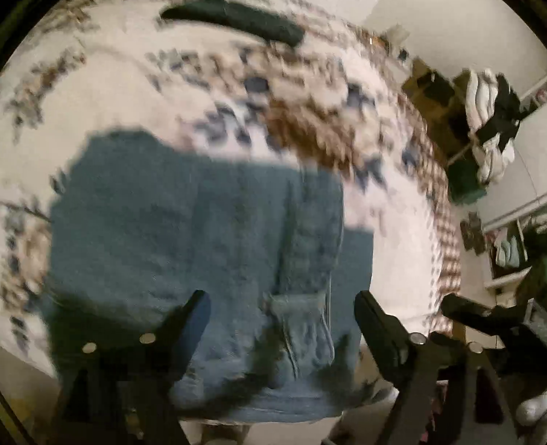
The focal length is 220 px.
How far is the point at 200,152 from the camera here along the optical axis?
202 millimetres

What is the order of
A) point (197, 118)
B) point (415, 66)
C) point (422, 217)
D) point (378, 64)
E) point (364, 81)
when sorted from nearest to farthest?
point (197, 118) < point (422, 217) < point (364, 81) < point (378, 64) < point (415, 66)

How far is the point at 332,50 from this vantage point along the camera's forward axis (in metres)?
0.472

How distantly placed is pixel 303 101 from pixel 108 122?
0.262 metres

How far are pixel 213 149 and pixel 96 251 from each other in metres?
0.148

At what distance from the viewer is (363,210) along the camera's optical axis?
260 mm

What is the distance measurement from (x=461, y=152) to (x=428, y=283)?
62.76 inches

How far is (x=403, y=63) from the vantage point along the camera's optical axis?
1.133m

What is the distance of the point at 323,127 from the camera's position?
29.0cm

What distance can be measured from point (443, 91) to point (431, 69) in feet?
0.584

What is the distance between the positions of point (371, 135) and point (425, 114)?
5.192 ft

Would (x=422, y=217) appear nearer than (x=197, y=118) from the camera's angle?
No

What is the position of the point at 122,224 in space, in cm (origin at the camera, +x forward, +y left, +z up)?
(15.7, 12.7, 0.0)

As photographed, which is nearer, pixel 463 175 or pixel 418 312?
pixel 418 312

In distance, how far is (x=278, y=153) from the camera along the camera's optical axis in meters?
0.242

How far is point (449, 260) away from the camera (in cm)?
32.8

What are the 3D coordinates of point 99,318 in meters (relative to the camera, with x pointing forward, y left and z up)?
(0.123, 0.138, -0.073)

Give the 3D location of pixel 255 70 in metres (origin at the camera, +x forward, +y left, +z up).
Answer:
(0.287, 0.031, 0.236)

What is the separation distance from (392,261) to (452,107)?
5.833 feet

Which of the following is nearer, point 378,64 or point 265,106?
point 265,106

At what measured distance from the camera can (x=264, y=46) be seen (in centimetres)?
33.2

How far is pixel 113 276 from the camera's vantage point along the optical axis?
141 millimetres

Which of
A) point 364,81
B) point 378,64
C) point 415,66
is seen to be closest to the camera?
point 364,81
